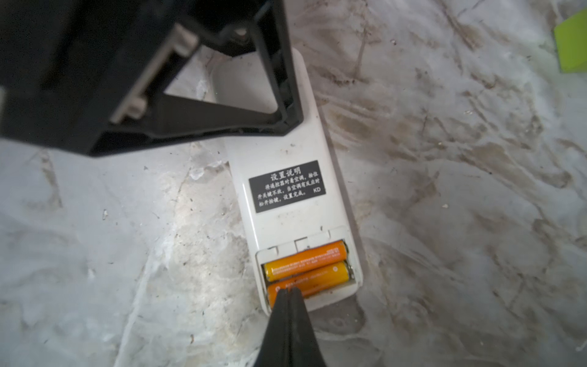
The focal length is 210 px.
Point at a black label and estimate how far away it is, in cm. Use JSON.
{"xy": [286, 186], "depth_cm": 10.5}
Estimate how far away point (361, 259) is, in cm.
12.1
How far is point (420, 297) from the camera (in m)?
0.121
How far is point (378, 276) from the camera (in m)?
0.121
